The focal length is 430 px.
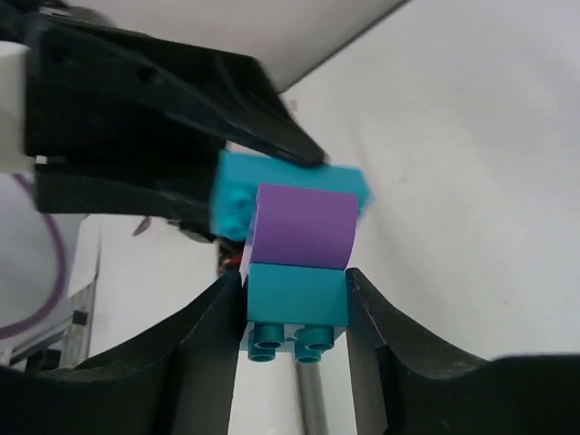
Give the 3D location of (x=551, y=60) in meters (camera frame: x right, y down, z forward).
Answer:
(0.276, -0.166, 0.436)

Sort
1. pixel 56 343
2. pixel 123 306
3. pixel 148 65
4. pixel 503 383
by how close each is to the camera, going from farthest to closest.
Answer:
pixel 56 343 > pixel 123 306 > pixel 148 65 > pixel 503 383

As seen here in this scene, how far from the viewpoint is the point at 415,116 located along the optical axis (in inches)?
20.84

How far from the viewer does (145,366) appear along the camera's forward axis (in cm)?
7.0

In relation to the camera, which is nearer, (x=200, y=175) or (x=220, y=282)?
(x=220, y=282)

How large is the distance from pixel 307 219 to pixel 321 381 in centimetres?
38.9

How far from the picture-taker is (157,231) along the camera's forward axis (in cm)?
82.7

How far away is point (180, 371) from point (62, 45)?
0.151m

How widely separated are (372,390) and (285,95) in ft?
2.269

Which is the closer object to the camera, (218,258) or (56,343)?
(218,258)

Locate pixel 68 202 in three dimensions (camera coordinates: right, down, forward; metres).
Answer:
(-0.103, -0.007, 0.202)

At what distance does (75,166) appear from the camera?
201 mm

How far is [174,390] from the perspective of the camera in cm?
7.1

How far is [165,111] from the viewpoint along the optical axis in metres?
0.187

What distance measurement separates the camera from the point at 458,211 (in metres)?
0.442

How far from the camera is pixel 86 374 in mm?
62

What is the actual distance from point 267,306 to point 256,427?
1.441ft

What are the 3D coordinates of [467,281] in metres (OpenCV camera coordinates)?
(0.173, 0.062, 0.408)

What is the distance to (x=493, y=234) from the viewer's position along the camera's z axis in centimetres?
40.8

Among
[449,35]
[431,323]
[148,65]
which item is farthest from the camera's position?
[449,35]

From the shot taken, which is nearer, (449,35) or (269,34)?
(449,35)

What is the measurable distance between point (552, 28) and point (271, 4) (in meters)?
0.417

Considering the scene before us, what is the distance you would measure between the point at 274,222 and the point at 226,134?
0.070 metres
